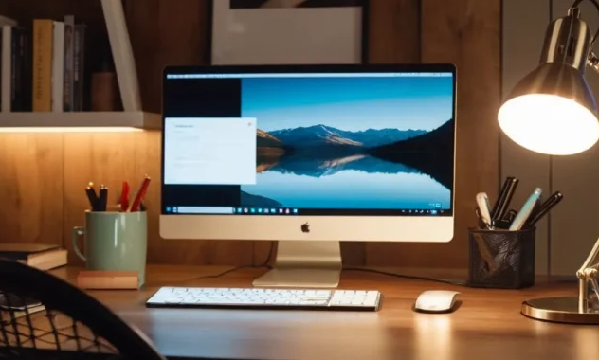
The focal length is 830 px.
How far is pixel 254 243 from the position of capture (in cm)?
200

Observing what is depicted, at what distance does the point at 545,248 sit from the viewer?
187cm

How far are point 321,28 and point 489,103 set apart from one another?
427 mm

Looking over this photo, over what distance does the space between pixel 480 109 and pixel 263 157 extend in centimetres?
54

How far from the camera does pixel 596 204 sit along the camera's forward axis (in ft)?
6.07

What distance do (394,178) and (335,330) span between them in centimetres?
51

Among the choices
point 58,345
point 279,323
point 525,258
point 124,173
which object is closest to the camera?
point 58,345

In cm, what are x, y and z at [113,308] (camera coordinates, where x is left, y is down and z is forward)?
(31, 22, 140)

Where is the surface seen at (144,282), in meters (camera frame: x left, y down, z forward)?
(0.31, 0.21, 1.69)

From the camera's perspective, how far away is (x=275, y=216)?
170cm

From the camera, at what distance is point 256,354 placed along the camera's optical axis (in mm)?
1093

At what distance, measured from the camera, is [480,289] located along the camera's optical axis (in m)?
1.62

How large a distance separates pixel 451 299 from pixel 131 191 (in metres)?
0.97

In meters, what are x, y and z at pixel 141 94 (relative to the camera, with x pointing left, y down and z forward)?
(0.39, -0.21, 2.05)

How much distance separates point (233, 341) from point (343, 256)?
0.83m

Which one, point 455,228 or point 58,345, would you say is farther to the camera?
point 455,228

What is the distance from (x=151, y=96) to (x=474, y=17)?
2.63 feet

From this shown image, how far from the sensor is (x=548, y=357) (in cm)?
108

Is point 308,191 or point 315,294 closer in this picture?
point 315,294

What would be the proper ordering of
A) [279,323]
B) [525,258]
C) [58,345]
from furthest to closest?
[525,258]
[279,323]
[58,345]

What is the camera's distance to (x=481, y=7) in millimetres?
1899

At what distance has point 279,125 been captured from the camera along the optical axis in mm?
1716

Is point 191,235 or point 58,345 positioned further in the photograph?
point 191,235
